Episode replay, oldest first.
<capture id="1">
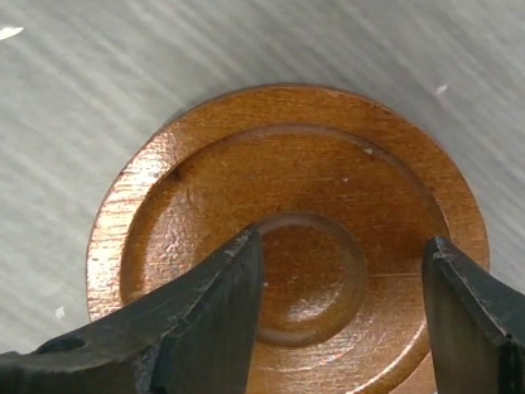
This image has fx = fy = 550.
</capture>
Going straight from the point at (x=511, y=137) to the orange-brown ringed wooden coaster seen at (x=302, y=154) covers 61 mm.
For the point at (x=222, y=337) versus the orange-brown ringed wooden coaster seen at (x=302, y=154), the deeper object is the orange-brown ringed wooden coaster seen at (x=302, y=154).
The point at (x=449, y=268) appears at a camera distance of 110 mm.
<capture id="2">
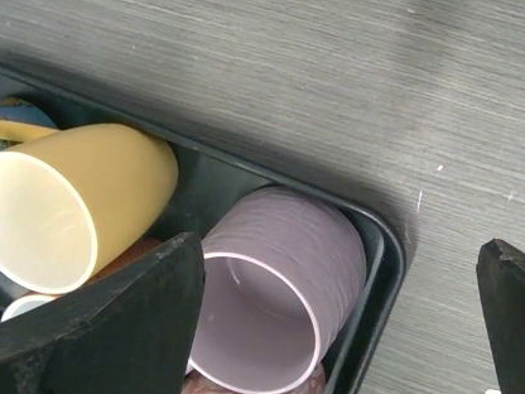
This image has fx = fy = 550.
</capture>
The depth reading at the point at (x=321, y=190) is 325 mm.
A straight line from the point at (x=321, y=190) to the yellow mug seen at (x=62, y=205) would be 139 mm long.
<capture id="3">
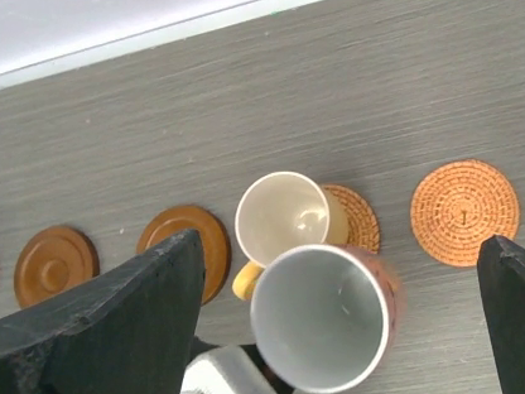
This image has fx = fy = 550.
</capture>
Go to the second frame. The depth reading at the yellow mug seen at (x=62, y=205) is 300 mm.
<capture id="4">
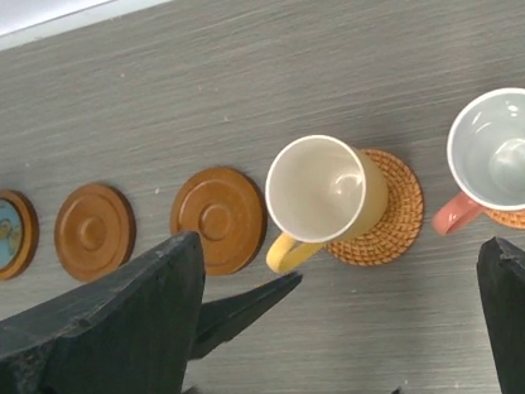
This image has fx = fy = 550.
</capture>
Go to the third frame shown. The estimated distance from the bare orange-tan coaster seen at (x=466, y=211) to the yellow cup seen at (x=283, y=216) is 168 mm.
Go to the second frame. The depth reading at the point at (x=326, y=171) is 342 mm.
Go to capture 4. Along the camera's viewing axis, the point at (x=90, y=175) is 669 mm out.
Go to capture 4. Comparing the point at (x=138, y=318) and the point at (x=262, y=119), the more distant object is the point at (x=262, y=119).
